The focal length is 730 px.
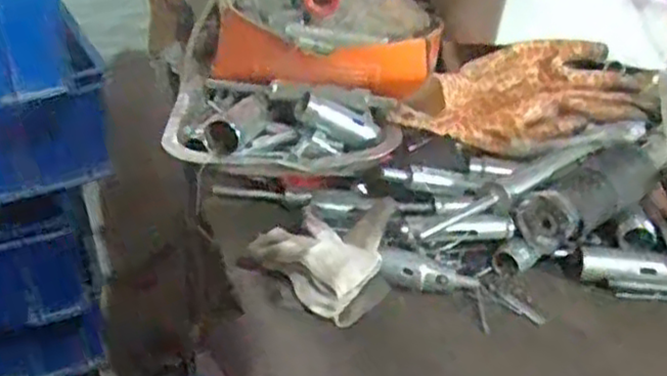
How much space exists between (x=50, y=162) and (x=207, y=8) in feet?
0.867

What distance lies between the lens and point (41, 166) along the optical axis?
2.524 ft

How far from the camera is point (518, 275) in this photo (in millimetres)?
514

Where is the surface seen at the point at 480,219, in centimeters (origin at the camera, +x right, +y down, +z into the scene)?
(10.2, 2.2, 52.4)

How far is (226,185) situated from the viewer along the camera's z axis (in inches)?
22.10

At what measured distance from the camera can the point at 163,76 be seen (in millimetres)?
765

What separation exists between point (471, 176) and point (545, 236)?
0.236ft

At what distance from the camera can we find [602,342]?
481 mm

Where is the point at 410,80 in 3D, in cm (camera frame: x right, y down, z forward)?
(6.1, -8.6, 58.8)

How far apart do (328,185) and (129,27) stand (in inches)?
24.21

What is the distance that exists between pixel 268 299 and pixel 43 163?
424 mm

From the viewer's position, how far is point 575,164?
0.551 metres

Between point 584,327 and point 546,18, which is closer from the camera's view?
point 584,327

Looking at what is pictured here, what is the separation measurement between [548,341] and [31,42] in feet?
1.710

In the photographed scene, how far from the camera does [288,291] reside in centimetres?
47.8

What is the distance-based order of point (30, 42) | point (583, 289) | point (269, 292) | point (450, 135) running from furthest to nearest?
point (30, 42) > point (450, 135) > point (583, 289) > point (269, 292)

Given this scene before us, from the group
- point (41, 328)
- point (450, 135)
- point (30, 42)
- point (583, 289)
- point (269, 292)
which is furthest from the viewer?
point (41, 328)

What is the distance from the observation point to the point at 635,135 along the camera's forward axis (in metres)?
0.557

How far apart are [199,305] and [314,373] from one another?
443mm

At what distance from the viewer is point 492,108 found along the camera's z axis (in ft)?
1.964

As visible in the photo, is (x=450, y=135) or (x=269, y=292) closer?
(x=269, y=292)

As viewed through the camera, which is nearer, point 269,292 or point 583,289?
point 269,292

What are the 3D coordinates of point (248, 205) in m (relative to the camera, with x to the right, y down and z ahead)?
(-0.068, 0.014, 0.571)
